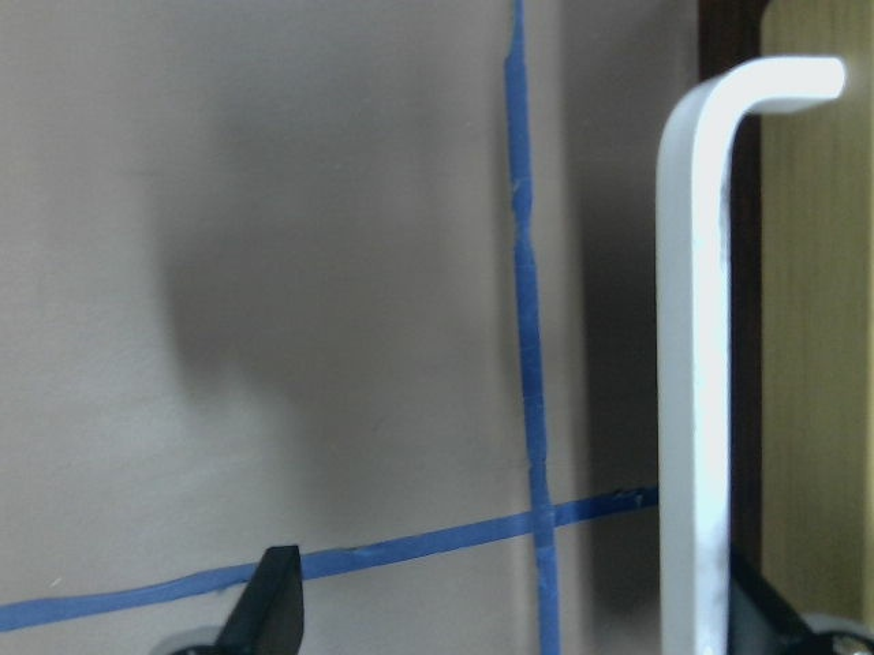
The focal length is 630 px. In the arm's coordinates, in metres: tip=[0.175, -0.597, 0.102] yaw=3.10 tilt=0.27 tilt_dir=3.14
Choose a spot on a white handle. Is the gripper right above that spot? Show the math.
White handle: pixel (695, 370)
Where the gripper would land: (403, 446)
Offset right in the picture ~ 0.046 m
Offset up in the picture ~ 0.048 m
Picture right, in the arm's axes = (cos(yaw), sin(yaw)) = (cos(3.10), sin(3.10)) = (-0.999, 0.042)
Picture up, in the arm's axes = (-sin(yaw), cos(yaw)) = (-0.042, -0.999)
Move = offset right * picture right + offset up * picture up = 0.046 * (-0.999, 0.042) + 0.048 * (-0.042, -0.999) = (-0.048, -0.046) m
Target = tip + move = (0.175, -0.597) + (-0.048, -0.046) = (0.127, -0.643) m
Distance to move = sqrt((-0.048)**2 + (-0.046)**2) = 0.066 m
Lined up (within 0.02 m)? 0.066 >= 0.02, so no
